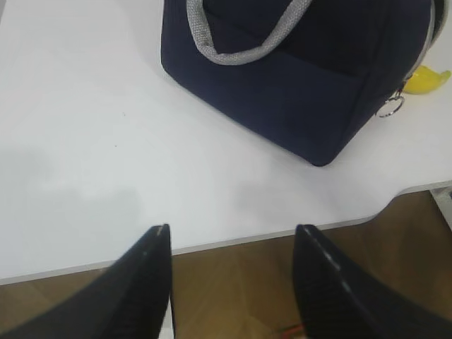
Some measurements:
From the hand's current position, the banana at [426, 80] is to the right.
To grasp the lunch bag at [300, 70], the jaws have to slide right.
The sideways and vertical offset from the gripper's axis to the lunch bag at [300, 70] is 5.8 centimeters right and 3.7 centimeters up.
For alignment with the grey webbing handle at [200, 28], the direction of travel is left.
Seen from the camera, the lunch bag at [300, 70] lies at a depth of 28.7 centimeters.
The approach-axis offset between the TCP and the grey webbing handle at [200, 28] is 21.1 centimeters.
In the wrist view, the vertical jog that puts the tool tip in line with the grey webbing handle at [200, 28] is 6.9 centimeters up.
